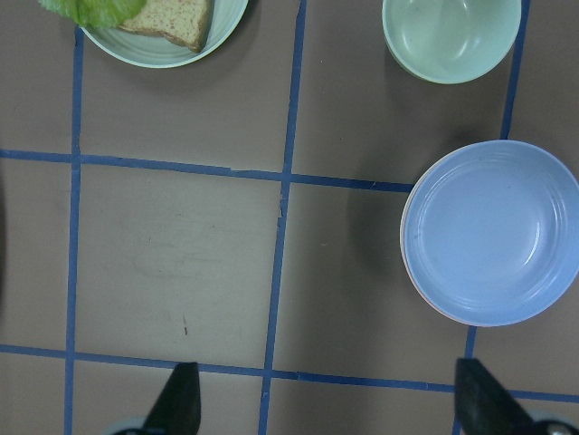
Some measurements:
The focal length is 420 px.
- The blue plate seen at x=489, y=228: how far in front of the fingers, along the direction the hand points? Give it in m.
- roughly 0.333m
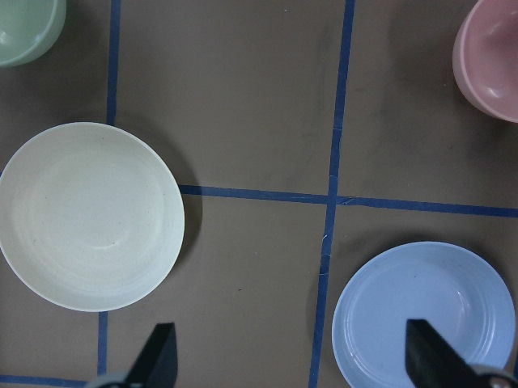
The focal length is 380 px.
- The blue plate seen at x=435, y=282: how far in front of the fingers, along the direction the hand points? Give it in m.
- roughly 0.261m
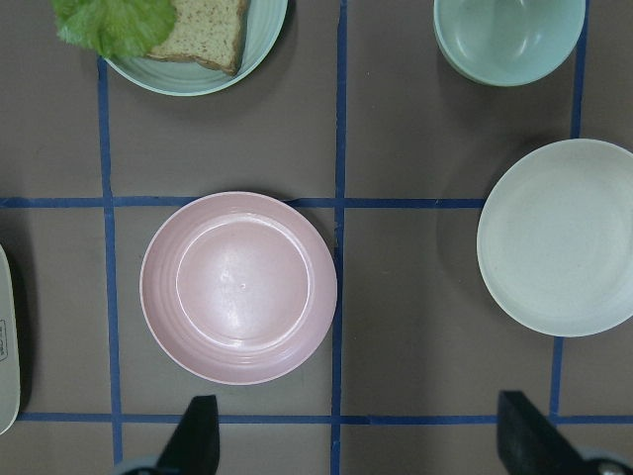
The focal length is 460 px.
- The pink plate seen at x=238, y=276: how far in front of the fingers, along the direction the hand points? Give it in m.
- roughly 0.333m
